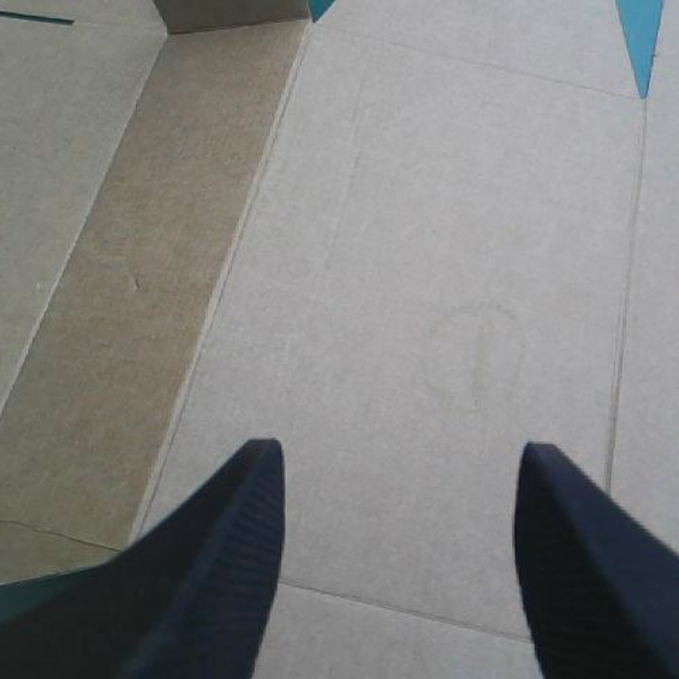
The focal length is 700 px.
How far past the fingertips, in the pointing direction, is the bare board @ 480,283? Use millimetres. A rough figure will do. 214 mm forward.
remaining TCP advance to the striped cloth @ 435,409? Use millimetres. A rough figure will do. I can't find the striped cloth in this picture.
